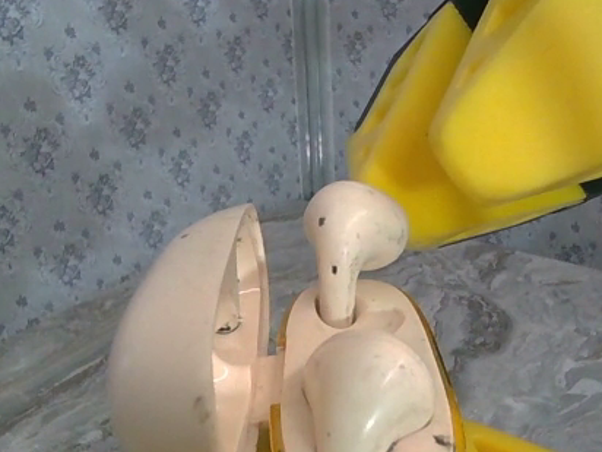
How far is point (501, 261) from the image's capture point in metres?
0.68

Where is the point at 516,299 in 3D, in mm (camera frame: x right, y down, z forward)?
(233, 79, 599)

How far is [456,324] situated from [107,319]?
1.181 ft

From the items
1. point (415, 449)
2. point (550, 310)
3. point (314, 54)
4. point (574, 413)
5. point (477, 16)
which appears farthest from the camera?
point (314, 54)

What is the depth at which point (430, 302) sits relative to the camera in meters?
0.60

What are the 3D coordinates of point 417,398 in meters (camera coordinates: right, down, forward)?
(0.014, 0.021, 0.067)

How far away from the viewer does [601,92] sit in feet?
0.26

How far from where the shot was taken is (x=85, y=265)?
67.9 centimetres

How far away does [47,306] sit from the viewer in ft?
2.13

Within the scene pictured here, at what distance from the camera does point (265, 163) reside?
886 millimetres

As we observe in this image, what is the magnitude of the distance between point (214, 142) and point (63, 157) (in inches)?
8.42

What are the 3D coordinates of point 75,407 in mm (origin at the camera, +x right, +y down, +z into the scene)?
(-185, 150, 488)

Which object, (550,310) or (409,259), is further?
(409,259)

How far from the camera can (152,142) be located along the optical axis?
721 millimetres

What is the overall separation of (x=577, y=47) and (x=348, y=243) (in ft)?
0.14

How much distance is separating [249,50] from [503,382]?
0.56 metres

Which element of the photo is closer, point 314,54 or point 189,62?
point 189,62

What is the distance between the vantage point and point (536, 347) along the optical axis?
20.30 inches

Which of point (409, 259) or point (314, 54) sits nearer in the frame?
point (409, 259)

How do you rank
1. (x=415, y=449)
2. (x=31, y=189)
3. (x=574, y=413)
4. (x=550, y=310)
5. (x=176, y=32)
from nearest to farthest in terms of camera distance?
(x=415, y=449)
(x=574, y=413)
(x=550, y=310)
(x=31, y=189)
(x=176, y=32)

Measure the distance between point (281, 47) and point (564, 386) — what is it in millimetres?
620

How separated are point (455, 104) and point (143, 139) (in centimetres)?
66.3

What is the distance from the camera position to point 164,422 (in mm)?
65
